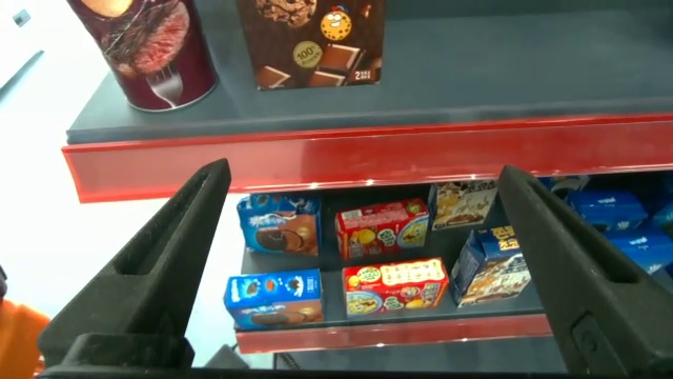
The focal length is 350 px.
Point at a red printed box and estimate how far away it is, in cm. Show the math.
Location: (381, 227)
Edge pixels: (338, 237), (427, 220)
Size in pixels = √((427 − 338)² + (237 − 220)²) = 91 px
Actual size ≈ 15.0 cm
Depth = focal length × actual size ÷ size in pixels = 350 × 15.0 ÷ 91 = 57.7 cm
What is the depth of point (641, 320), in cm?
7.0
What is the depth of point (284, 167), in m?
0.237
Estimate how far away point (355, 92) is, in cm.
25.0
